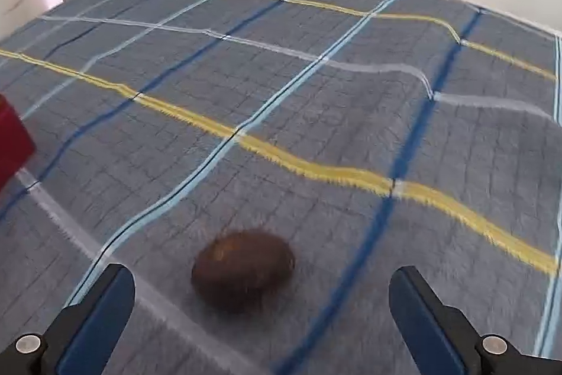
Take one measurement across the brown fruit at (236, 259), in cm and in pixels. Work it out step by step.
Actual size ≈ 3.1 cm
Edges: (218, 235), (263, 295)
Apparent size = sqrt((263 - 218)^2 + (295 - 235)^2) = 75 px
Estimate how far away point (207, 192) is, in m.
0.197
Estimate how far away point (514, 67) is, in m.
0.256
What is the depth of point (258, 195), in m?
0.191
